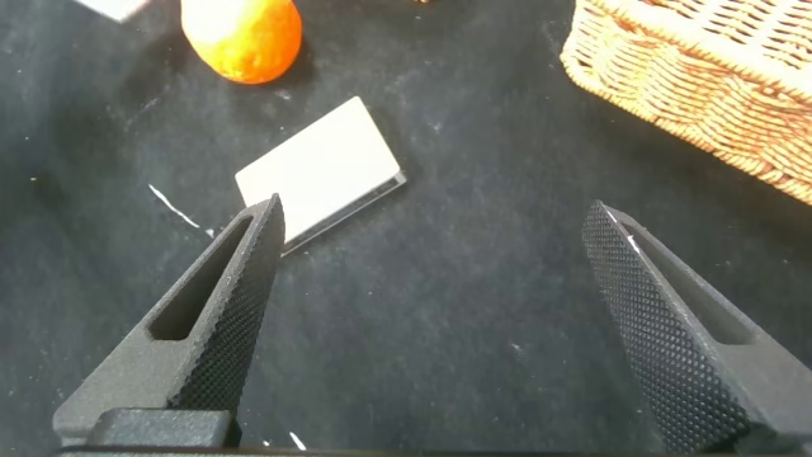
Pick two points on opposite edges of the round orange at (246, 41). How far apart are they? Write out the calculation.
True size ≈ 7.1 cm
Edge pixels: (189, 41), (301, 41)
Size in pixels = 301 - 189 = 112 px
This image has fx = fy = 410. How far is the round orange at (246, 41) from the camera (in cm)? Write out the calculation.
Distance = focal length · true size / size in pixels = 410 · 7.1 / 112 = 26.0 cm
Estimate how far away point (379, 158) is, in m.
0.248
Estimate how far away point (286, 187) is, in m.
0.261
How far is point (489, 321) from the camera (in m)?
0.224
